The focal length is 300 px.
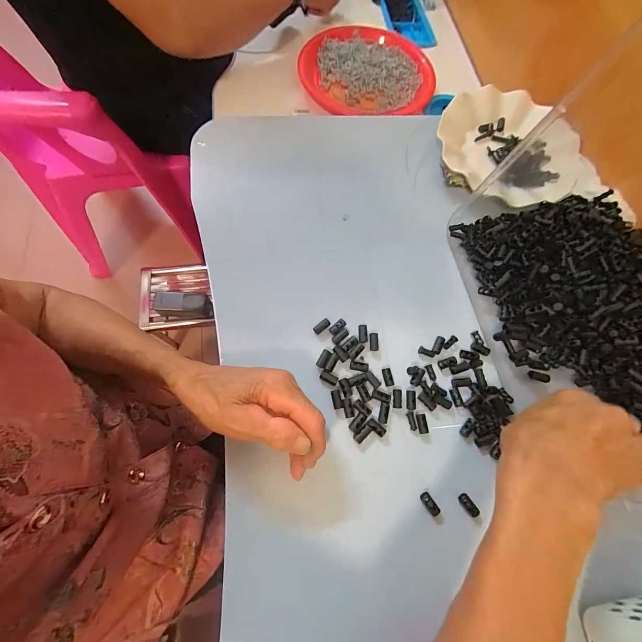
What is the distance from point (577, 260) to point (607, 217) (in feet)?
0.170

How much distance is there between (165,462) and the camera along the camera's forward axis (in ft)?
1.066

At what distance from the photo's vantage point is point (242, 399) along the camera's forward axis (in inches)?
8.98

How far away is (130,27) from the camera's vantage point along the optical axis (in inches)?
17.84

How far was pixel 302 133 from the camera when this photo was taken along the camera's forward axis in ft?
1.225

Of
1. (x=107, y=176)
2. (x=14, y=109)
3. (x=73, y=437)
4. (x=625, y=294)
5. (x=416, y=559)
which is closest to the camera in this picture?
(x=73, y=437)

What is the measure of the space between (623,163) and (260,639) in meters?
0.673

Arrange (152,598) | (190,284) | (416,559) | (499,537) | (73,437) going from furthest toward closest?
(190,284) → (152,598) → (416,559) → (73,437) → (499,537)

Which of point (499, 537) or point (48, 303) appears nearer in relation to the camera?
point (499, 537)

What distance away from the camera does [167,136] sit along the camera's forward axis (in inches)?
25.98

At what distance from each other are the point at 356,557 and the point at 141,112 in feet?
2.664

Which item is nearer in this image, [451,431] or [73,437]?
[73,437]

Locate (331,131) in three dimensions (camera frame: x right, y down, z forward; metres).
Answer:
(0.013, -0.237, 0.376)

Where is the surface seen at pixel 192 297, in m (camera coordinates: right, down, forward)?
(-0.337, -0.061, 0.788)

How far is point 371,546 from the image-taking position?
254mm

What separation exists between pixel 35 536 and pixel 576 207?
20.45 inches

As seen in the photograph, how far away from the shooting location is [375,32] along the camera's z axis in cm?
54.3

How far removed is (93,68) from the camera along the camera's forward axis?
21.19 inches

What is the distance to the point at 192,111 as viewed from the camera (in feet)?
1.901

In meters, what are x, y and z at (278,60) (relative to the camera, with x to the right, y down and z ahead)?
(-0.076, -0.467, 0.542)

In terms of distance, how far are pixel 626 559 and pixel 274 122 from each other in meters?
0.582

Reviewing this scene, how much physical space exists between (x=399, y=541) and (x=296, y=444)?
0.130m

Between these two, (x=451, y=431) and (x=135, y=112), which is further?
(x=135, y=112)
